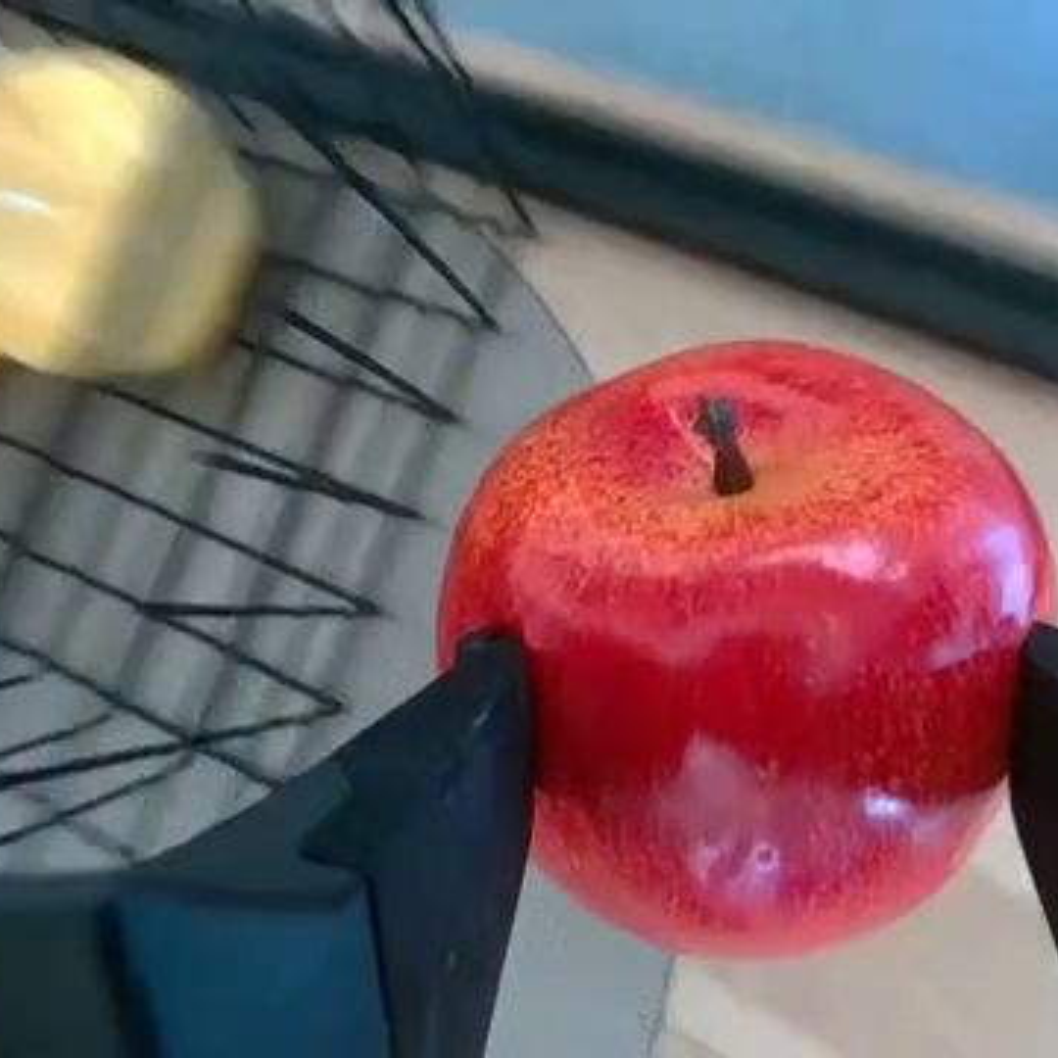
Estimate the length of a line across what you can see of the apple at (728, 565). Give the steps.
Actual span ≈ 6.8 cm
Opposite edges: (637, 370), (894, 918)
Span in pixels = √((894 - 637)² + (918 - 370)²) = 605 px
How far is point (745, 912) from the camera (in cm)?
9.4
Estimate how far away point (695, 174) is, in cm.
22.0
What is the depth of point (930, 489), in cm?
9.8
